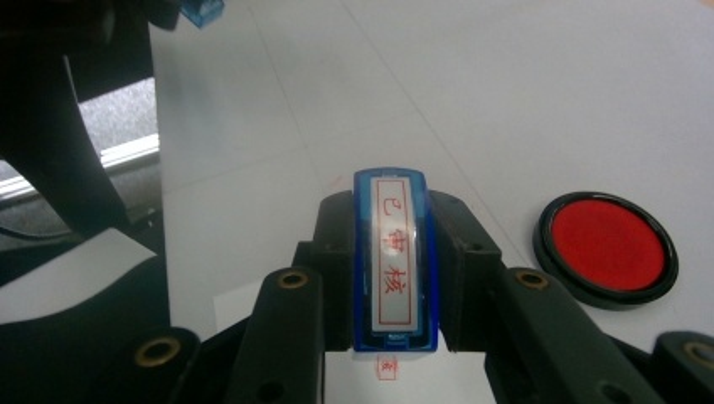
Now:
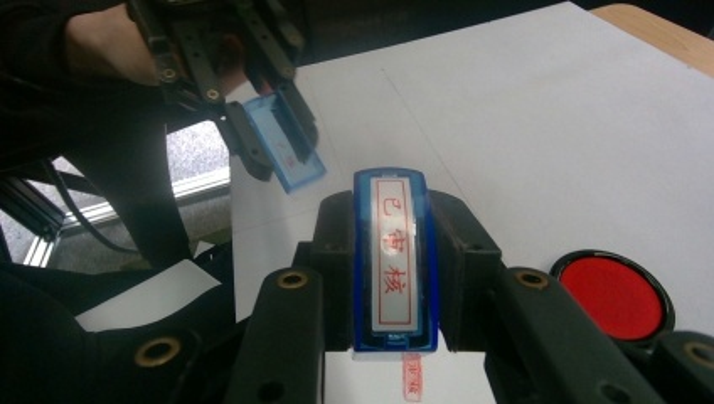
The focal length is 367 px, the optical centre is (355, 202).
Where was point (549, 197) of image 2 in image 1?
[534, 135]
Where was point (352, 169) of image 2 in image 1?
[307, 111]
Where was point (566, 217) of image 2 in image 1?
[554, 157]
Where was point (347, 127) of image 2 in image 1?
[300, 62]
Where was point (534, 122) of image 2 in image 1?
[514, 51]
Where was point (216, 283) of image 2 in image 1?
[150, 254]
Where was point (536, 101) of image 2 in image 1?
[515, 29]
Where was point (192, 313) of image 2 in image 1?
[120, 291]
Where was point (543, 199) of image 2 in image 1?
[527, 137]
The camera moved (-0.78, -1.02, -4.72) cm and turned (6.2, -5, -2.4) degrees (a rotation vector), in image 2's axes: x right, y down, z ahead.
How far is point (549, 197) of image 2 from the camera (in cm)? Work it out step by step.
In image 1: (534, 135)
Lens distortion: small
Without the rotation = (534, 135) rotated by (-6.2, 5, 2.4) degrees = (575, 182)
Parallax in x = 575 - 549 = 26 px
Pixels from centre = 575 - 355 = 220 px
Depth = (focal length * move right - pixels from centre * move ahead) / parallax = (367 * (-0.78) - 220 * (-4.72)) / 26 = (-286.26 - (-1038.4)) / 26 = 752.14 / 26 = 28.9 cm
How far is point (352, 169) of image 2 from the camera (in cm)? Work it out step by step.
In image 1: (307, 111)
Lens distortion: small
Without the rotation = (307, 111) rotated by (-6.2, 5, 2.4) degrees = (343, 152)
Parallax in y = 152 - 169 = -17 px
Pixels from centre = 152 - 202 = -50 px
Depth = (focal length * move down - pixels from centre * move ahead) / parallax = (367 * (-1.02) - (-50) * (-4.72)) / (-17) = (-374.34 - 236) / (-17) = -610.34 / (-17) = 35.9 cm
